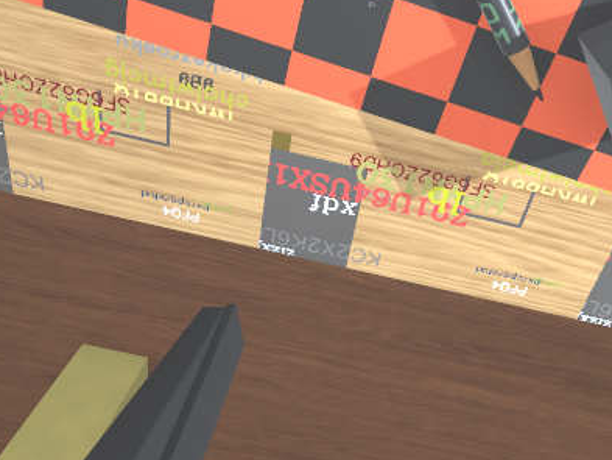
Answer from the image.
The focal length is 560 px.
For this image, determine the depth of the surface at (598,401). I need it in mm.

1662 millimetres or so.

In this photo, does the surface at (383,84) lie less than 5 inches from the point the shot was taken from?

no

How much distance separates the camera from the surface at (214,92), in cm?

Depth: 29.0 centimetres.

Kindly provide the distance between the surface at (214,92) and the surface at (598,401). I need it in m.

Close to 1.767 metres.

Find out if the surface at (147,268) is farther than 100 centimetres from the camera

yes

